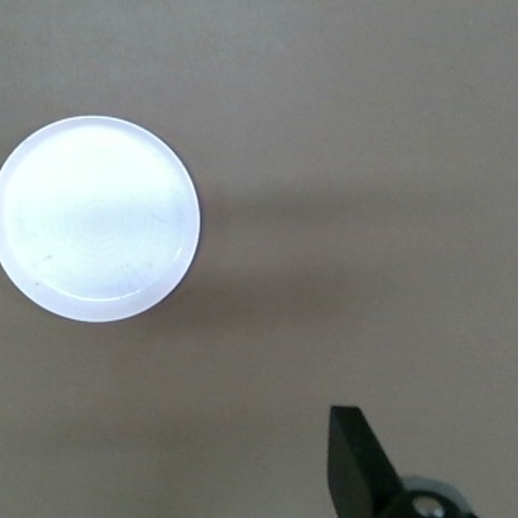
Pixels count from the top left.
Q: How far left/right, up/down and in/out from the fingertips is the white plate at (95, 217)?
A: 7.8 centimetres left, 0.1 centimetres up, 38.1 centimetres forward
